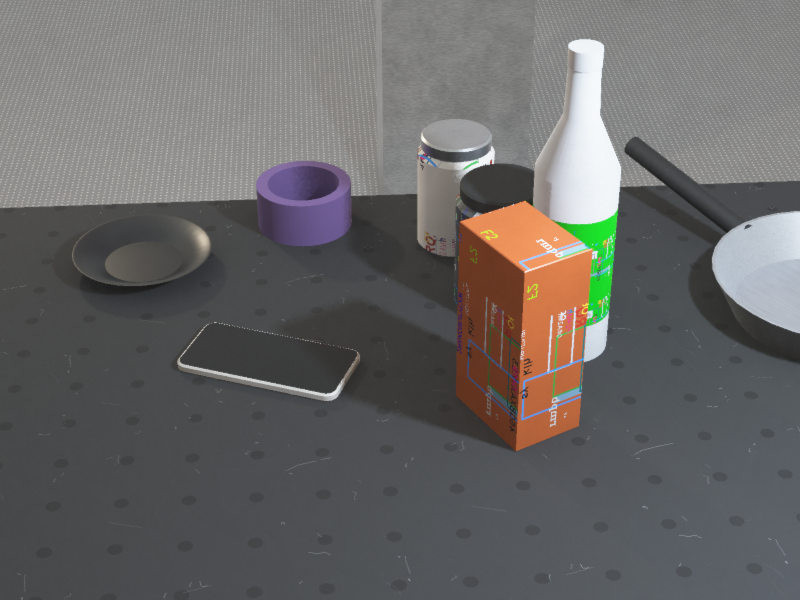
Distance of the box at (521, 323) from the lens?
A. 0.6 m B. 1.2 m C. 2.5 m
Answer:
B.
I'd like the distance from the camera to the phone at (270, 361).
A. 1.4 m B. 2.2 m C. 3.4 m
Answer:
A.
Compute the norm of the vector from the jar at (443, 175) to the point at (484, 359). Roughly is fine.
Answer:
0.3 m
